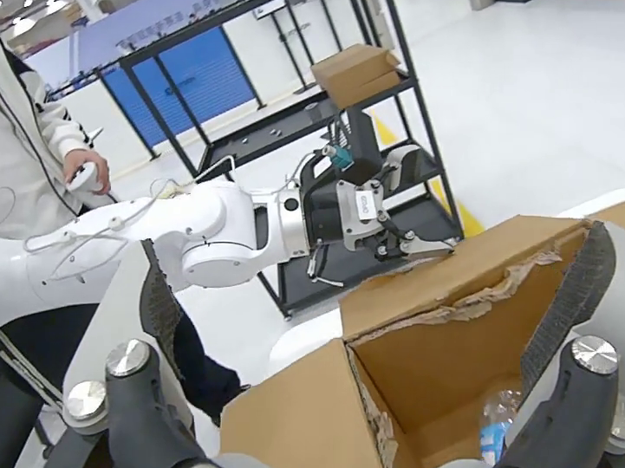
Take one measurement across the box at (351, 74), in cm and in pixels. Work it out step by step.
True span: about 24.5 cm
Opposite edges: (323, 87), (394, 56)
Apparent span = sqrt((394 - 323)^2 + (87 - 56)^2) = 77 px
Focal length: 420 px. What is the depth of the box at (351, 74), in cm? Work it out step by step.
Distance from the camera = focal length * true span / apparent span = 420 * 24.5 / 77 = 133.6 cm
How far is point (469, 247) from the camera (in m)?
0.396
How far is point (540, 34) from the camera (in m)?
3.155
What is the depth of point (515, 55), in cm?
300.8
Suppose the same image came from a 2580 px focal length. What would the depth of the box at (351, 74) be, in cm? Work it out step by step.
Distance from the camera = focal length * true span / apparent span = 2580 * 24.5 / 77 = 820.9 cm
